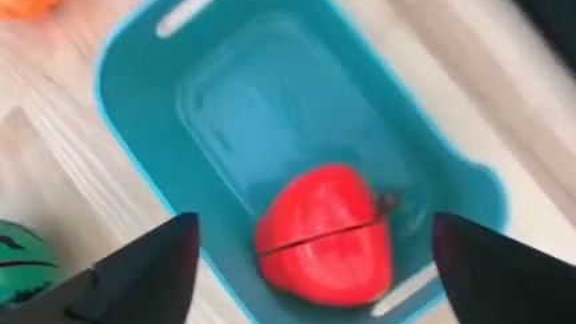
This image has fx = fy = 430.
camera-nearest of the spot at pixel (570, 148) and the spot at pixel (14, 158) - the spot at pixel (570, 148)
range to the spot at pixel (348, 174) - 170mm
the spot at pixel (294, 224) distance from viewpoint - 164mm
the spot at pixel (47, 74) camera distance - 226mm
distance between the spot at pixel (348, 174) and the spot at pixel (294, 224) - 29mm
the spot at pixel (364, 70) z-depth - 196mm
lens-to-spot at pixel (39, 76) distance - 226mm
